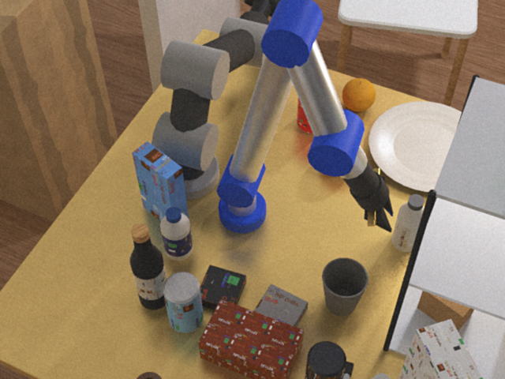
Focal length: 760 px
(1) Distance of pixel (175, 258) from the lens?
Solution: Looks like 1.53 metres.
(2) which one closer to camera, the box at (221, 287) or the plate at (413, 142)?
Solution: Looks like the box.
(3) camera to pixel (368, 128) distance pls
Solution: Maybe 1.75 metres.
(4) How far is the cup at (343, 283) from where the picture was taken?
Solution: About 1.48 metres.
(5) I want to know how far pixel (294, 351) is from the camera.
Solution: Somewhere near 1.35 metres.
(6) Find the real distance, not the image one, between the box at (221, 287) and the plate at (413, 142).
Solution: They're about 0.57 metres apart.
(7) Tell me the distance from the viewpoint to pixel (393, 10).
Solution: About 2.44 metres from the camera.
(8) Figure out whether pixel (373, 76) or pixel (247, 214) is nearer the camera.
Solution: Should be pixel (247, 214).
